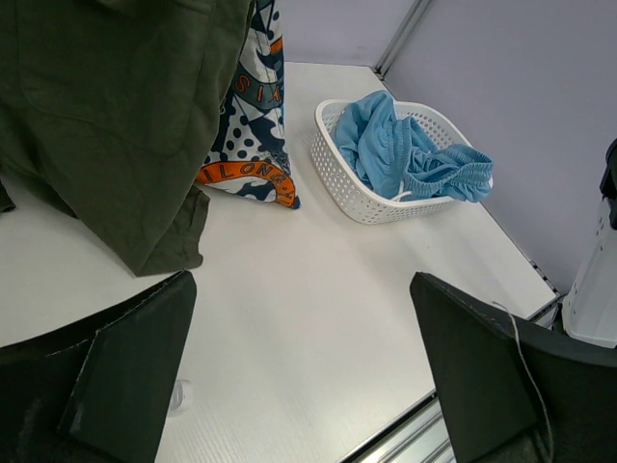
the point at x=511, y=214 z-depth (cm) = 85.0
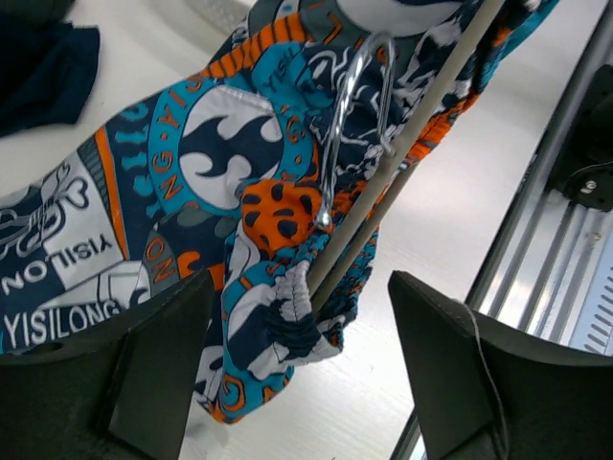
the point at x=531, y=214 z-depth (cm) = 38.9
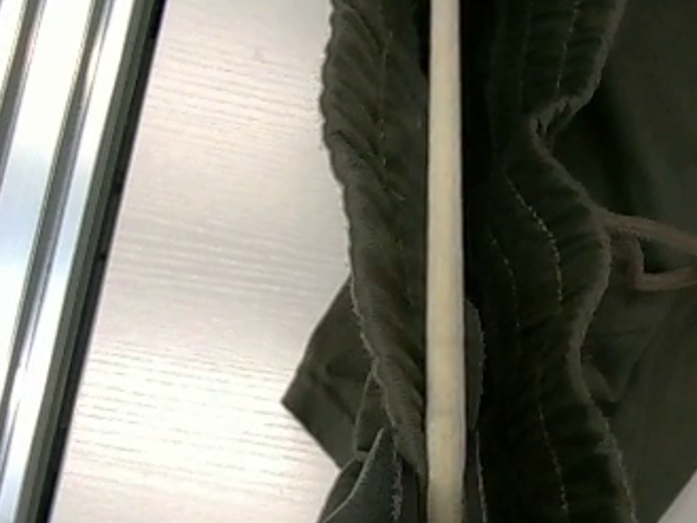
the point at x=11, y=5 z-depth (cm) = 41.8
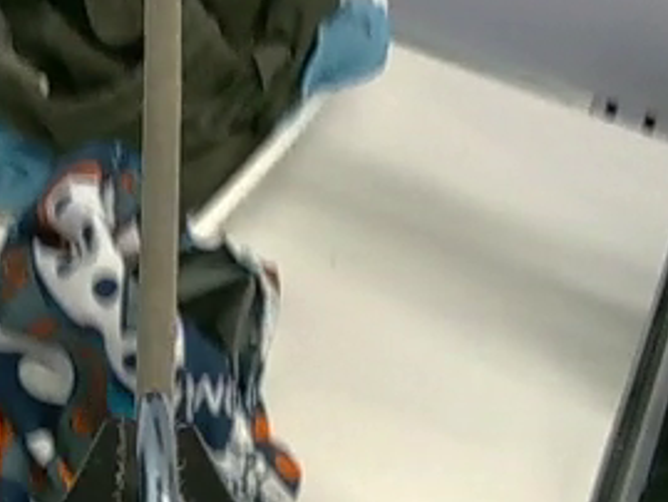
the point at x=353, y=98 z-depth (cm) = 74.0
